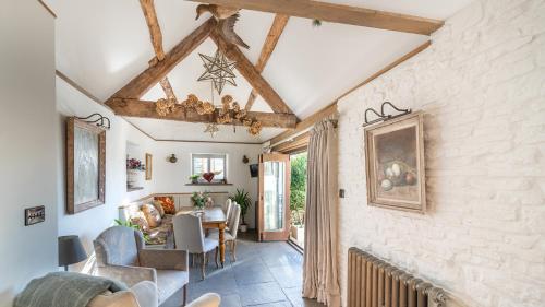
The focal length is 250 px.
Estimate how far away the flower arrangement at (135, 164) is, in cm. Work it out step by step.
Edges: (126, 163), (144, 164)
True size ≈ 31.9 cm
Size in the image = √((144 - 126)² + (164 - 163)²) = 18 px
Distance from the camera = focal length · true size / size in the image = 250 · 31.9 / 18 = 443.1 cm
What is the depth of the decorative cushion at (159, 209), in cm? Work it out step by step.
Edges: (153, 200), (164, 216)
True size ≈ 39.5 cm
Size in the image = √((164 - 153)² + (216 - 200)²) = 19 px
Distance from the camera = focal length · true size / size in the image = 250 · 39.5 / 19 = 519.7 cm
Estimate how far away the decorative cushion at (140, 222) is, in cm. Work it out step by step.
Edges: (130, 215), (148, 230)
True size ≈ 35.3 cm
Size in the image = √((148 - 130)² + (230 - 215)²) = 23 px
Distance from the camera = focal length · true size / size in the image = 250 · 35.3 / 23 = 383.7 cm
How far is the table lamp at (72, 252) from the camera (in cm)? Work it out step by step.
Edges: (68, 235), (68, 270)
True size ≈ 27.2 cm
Size in the image = 270 - 235 = 35 px
Distance from the camera = focal length · true size / size in the image = 250 · 27.2 / 35 = 194.3 cm
